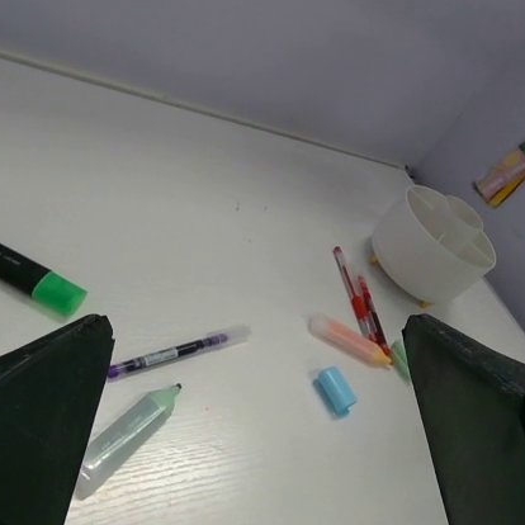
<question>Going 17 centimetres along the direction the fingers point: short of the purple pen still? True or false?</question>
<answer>False</answer>
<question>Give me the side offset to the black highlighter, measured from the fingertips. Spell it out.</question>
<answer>Left: nineteen centimetres</answer>
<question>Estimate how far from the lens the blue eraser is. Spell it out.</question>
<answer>Forty-six centimetres</answer>
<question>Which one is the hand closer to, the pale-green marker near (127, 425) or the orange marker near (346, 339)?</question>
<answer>The pale-green marker</answer>
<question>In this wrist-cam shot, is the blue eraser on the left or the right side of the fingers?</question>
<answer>Right</answer>
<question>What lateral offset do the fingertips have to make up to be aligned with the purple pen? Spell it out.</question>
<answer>Left: seven centimetres</answer>
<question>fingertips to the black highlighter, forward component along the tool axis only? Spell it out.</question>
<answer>Fifteen centimetres</answer>
